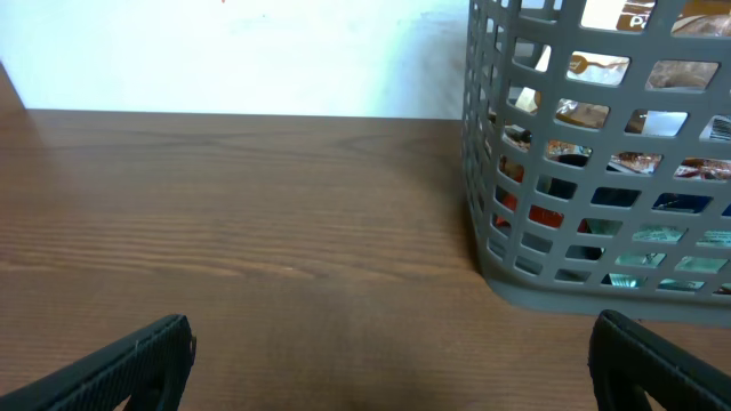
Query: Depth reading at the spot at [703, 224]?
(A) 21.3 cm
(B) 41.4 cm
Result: (A) 21.3 cm
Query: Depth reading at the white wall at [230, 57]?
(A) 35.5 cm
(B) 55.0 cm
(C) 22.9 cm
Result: (B) 55.0 cm
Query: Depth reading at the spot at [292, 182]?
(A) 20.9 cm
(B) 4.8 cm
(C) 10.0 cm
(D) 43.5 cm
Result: (D) 43.5 cm
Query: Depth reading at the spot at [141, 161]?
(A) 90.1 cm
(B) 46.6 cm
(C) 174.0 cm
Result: (B) 46.6 cm
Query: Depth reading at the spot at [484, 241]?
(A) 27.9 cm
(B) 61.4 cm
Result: (A) 27.9 cm
